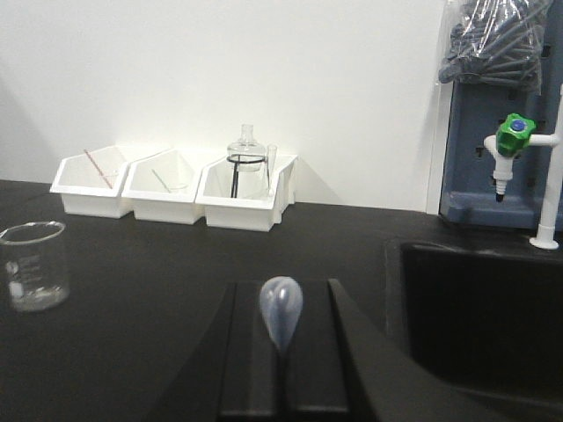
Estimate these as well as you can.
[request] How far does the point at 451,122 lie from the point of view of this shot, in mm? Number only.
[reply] 889
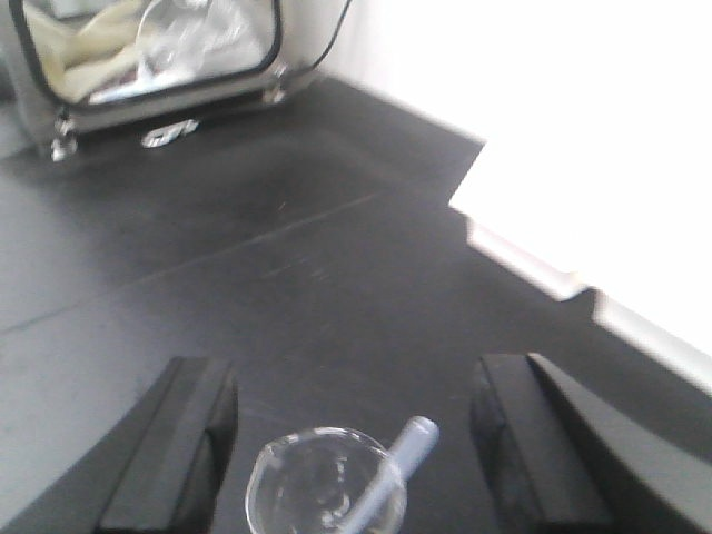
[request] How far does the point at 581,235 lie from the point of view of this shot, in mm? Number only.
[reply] 495
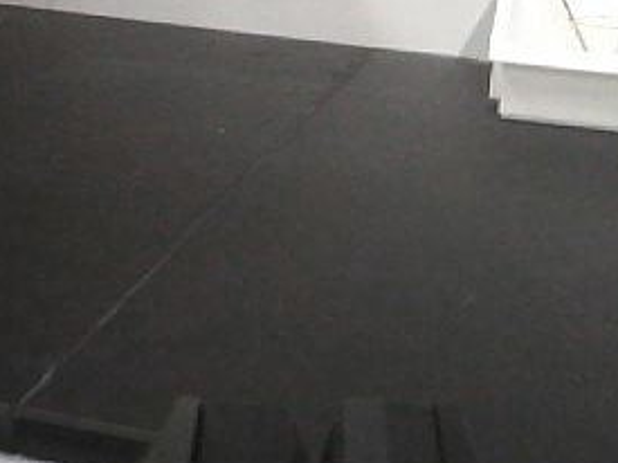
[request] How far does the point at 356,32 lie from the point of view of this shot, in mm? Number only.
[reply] 1148
